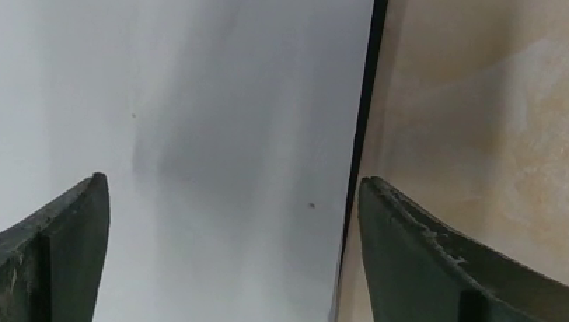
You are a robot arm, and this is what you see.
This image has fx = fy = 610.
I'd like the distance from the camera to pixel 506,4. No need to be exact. 0.14 m.
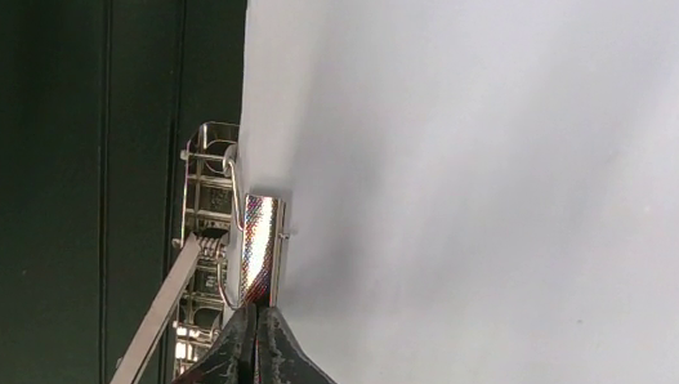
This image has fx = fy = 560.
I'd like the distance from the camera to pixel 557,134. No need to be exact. 0.14 m.
